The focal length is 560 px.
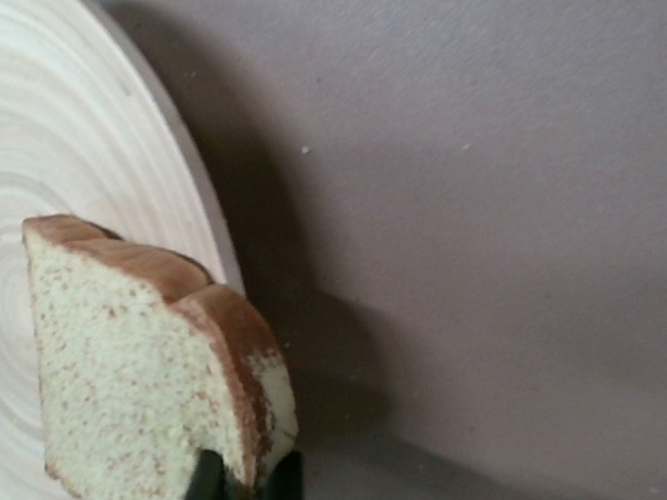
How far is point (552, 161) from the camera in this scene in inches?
5.86

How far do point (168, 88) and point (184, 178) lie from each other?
5.7 cm

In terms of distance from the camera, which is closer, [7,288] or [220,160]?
[220,160]

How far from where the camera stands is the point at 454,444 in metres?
0.171

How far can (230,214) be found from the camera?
0.664 feet

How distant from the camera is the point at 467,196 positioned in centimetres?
16.0

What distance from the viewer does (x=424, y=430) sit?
175 millimetres

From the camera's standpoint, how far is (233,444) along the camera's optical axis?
5.51 inches

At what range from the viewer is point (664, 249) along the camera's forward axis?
0.458 feet

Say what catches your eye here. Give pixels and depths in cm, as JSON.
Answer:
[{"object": "bread", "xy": [150, 395], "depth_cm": 16.2}]

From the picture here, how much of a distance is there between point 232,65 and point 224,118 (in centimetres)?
1.8

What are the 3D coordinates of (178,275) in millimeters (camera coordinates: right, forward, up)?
(-46, 164, -8)

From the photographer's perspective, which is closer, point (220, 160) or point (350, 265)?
point (350, 265)

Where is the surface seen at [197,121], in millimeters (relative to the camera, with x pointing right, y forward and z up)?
(-50, 205, 47)

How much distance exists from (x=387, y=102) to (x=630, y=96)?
6.2 centimetres

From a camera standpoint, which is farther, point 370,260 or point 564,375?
point 370,260

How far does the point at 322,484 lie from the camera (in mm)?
197
